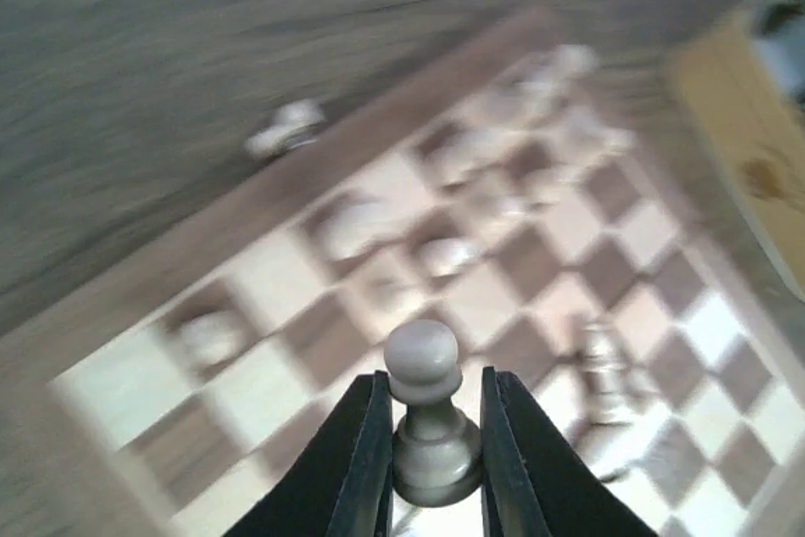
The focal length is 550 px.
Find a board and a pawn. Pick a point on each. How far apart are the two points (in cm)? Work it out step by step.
Board: at (175, 442), depth ≈ 19.2 cm
Pawn: at (435, 454), depth ≈ 8.0 cm
Difference in the image plane ≈ 10.4 cm
Depth difference = 19.2 - 8.0 = 11.2 cm
Straight-line distance = √(difference in the image plane² + depth difference²) = √(10.4² + 11.2²) = 15.3 cm
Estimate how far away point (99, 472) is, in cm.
18.4
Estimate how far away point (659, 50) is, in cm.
33.8
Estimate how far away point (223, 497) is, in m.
0.193
